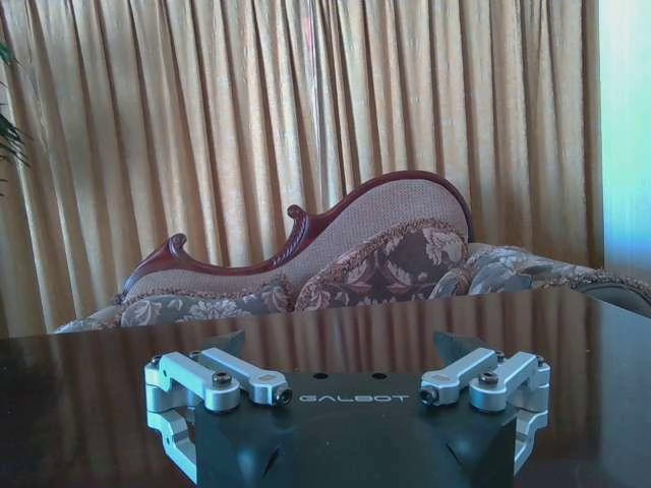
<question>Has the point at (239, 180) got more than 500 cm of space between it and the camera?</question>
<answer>no</answer>
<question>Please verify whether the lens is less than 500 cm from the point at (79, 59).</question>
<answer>yes</answer>
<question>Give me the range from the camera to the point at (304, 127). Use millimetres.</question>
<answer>about 2310 mm</answer>
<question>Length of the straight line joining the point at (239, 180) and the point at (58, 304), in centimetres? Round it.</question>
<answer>about 135 cm</answer>
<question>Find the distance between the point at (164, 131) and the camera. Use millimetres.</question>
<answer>about 2318 mm</answer>
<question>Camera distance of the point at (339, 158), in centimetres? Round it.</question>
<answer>about 234 cm</answer>
